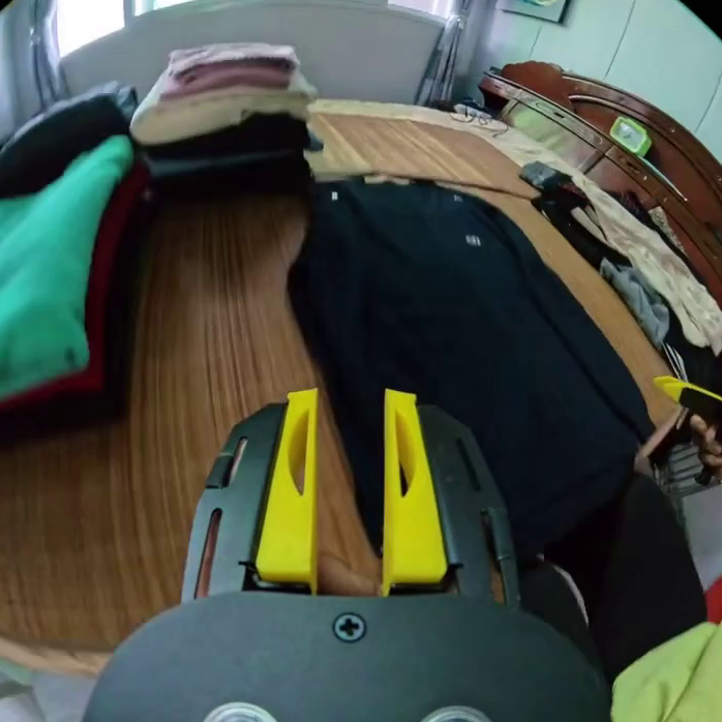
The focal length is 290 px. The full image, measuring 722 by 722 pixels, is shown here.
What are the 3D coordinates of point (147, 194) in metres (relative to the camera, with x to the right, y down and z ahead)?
(-0.440, -0.370, 0.468)

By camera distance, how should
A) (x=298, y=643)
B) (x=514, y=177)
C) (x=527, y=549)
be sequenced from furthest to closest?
(x=514, y=177) → (x=527, y=549) → (x=298, y=643)

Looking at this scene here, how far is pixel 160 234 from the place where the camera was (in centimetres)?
49.9

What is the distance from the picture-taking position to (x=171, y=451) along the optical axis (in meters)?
0.29

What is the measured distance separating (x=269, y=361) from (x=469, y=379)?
0.915ft

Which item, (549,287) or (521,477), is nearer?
(521,477)

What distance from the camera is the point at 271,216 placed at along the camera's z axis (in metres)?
0.56

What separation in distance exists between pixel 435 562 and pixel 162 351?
1.422 feet

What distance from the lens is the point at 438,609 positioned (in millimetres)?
43

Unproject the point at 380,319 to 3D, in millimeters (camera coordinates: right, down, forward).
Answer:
(29, -63, 436)

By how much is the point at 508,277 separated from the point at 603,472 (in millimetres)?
410

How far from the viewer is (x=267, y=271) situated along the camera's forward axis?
470 mm

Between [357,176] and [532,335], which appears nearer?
[532,335]

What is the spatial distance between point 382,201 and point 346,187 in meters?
0.10

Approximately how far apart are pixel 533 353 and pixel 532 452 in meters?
0.18

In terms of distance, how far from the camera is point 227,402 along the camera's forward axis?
0.34 metres

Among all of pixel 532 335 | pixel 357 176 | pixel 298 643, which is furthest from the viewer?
pixel 357 176

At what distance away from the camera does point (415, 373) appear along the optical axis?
1.290 ft

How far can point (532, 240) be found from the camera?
71.1 centimetres

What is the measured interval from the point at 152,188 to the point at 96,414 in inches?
19.79

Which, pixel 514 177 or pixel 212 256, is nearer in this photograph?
pixel 212 256

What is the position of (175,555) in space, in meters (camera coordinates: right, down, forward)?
(-0.204, 0.206, 0.231)

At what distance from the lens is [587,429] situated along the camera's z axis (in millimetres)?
387
